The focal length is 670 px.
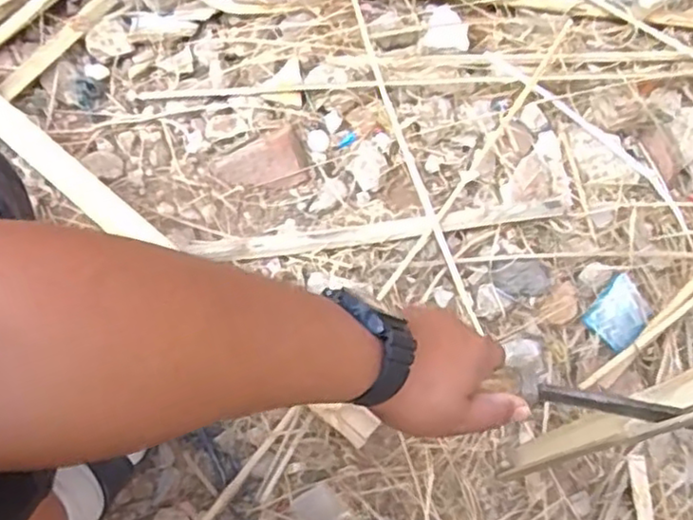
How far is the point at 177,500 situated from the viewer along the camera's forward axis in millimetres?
638

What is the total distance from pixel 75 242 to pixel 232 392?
99 mm

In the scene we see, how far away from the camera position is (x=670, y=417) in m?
0.462

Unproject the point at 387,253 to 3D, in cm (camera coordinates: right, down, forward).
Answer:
(4.4, -0.7, 71.9)

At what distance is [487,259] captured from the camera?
0.711 meters

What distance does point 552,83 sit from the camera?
2.614 ft

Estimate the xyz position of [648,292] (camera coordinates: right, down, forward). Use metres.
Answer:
(0.323, 0.035, 0.718)

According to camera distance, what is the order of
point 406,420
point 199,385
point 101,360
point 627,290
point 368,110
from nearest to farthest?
1. point 101,360
2. point 199,385
3. point 406,420
4. point 627,290
5. point 368,110

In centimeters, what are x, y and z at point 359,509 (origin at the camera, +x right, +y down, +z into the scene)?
(1.2, 23.8, 64.2)

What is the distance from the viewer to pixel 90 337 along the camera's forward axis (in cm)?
26.4

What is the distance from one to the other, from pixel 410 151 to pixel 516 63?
17.1 centimetres

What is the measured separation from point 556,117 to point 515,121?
4.6 centimetres

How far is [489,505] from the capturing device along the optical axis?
25.84 inches

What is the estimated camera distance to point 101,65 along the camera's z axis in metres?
0.795

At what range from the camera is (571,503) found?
658mm

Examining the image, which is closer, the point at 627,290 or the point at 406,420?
the point at 406,420

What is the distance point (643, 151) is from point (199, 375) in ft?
2.102

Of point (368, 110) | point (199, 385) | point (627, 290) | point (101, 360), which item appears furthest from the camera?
point (368, 110)

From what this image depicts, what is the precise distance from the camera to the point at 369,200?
0.758 m

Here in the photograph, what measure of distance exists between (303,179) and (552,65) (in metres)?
0.331

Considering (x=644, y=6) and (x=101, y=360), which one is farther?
(x=644, y=6)

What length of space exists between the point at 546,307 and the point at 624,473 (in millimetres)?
175
